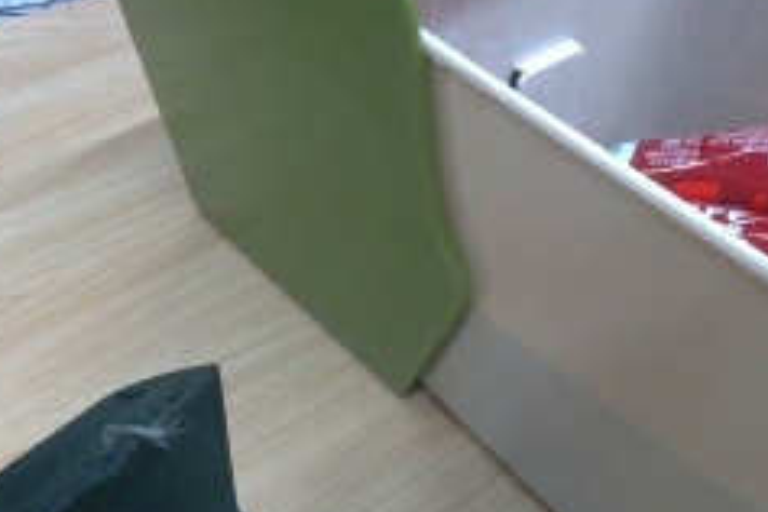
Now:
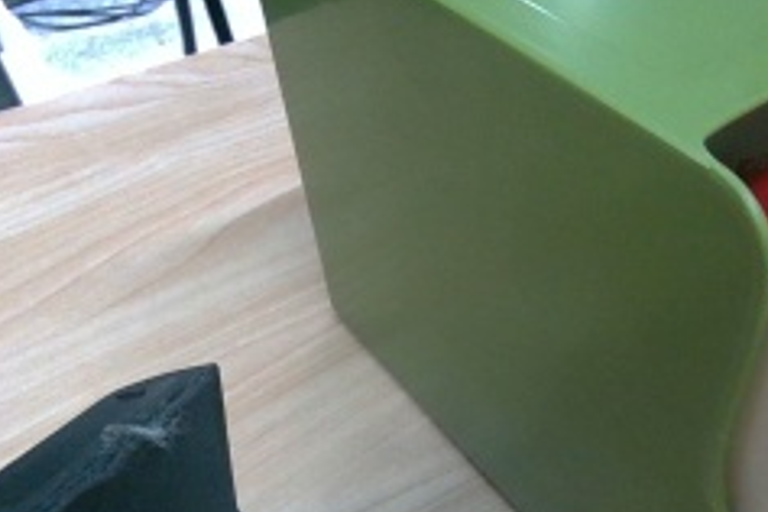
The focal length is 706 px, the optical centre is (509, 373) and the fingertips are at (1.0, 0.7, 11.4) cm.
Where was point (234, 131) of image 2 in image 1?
[109, 66]
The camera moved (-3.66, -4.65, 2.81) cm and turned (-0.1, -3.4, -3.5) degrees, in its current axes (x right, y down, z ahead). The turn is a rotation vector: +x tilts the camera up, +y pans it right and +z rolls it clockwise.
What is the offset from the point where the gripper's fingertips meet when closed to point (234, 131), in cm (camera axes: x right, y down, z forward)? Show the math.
Match in image 1: (109, 66)
Lens distortion: small
Corrected for the turn = (109, 66) rotated by (0.1, 3.4, 3.5) degrees = (181, 52)
Parallax in y = 52 − 131 = -79 px
Pixels from centre = 52 − 373 = -321 px
Depth = (focal length × move down − pixels from centre × move ahead) ÷ parallax = (706 × (-4.65) − (-321) × 2.81) ÷ (-79) = (-3282.9 − (-902.01)) ÷ (-79) = -2380.89 ÷ (-79) = 30.1 cm
Right of the camera = (x − centre x) × depth ÷ focal length = (234 − 509) × 30.1 ÷ 706 = -11.7 cm
Down from the camera = (y − centre y) × depth ÷ focal length = (131 − 373) × 30.1 ÷ 706 = -10.3 cm
From the fingertips = (right, down, depth) − fingertips = (-11.7, -10.3, 30.1) − (1.0, 0.7, 11.4) = (-12.7, -11.0, 18.7) cm
Would the fingertips close on that exact spot? no
